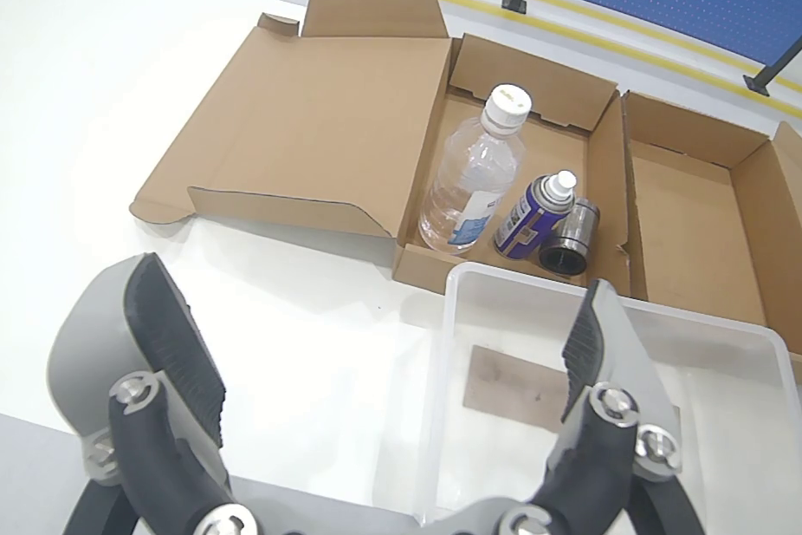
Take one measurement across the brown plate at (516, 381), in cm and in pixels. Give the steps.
Actual size ≈ 5.6 cm
Edge pixels: (507, 418), (523, 360)
Size in pixels = √((523 - 507)² + (418 - 360)²) = 60 px
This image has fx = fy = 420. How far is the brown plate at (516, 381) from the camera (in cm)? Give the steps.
Depth = focal length · actual size / size in pixels = 420 · 5.6 / 60 = 39.2 cm
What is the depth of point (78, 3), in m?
0.544
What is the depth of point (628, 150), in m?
0.461
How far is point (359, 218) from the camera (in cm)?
33.7
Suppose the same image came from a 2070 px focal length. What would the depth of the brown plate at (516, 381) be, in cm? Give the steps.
Depth = focal length · actual size / size in pixels = 2070 · 5.6 / 60 = 193.2 cm
